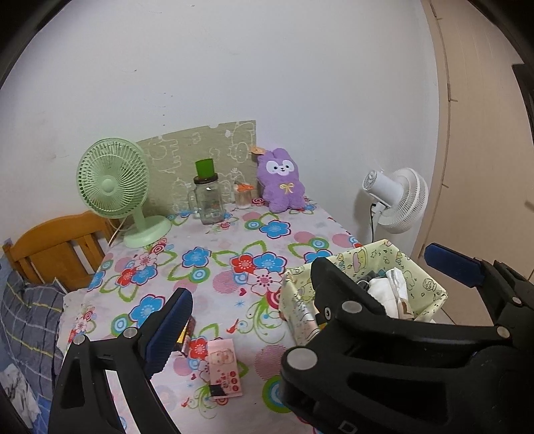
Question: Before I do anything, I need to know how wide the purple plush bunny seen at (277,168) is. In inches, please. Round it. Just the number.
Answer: 5

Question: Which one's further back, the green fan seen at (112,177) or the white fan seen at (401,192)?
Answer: white fan

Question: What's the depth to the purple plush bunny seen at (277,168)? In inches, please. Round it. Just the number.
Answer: 24

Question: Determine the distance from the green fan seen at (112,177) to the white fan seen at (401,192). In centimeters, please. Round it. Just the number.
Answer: 94

